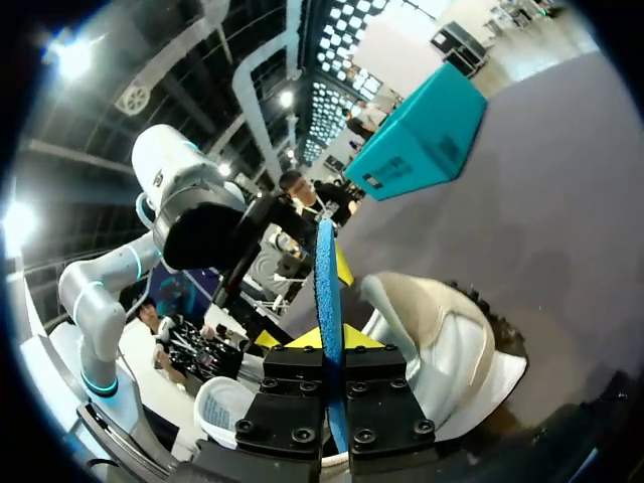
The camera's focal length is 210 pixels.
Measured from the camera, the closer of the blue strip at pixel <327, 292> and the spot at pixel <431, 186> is the blue strip at pixel <327, 292>.
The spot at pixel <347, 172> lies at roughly 595 millimeters from the camera.
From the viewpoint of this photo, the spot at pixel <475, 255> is 195 millimeters away.
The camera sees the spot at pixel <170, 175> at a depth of 170 millimeters.
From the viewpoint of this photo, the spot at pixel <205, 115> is 4312 millimeters away.
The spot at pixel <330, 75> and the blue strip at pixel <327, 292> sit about 8030 millimeters from each other.
